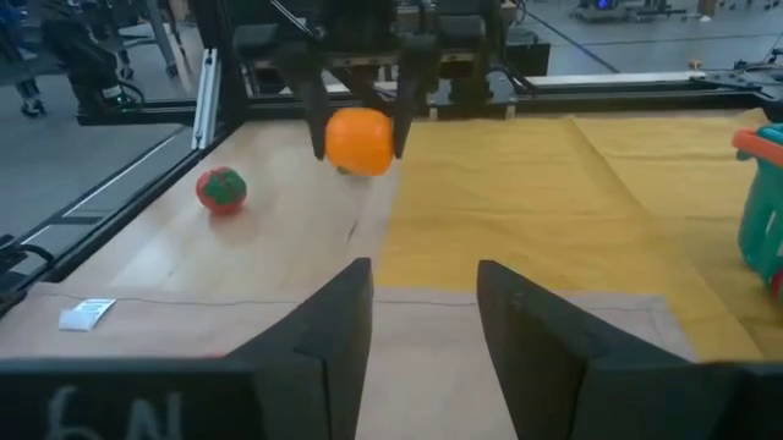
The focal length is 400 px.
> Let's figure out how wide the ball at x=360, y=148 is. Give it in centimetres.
4.7 centimetres.
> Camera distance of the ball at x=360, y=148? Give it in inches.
11.0 inches.
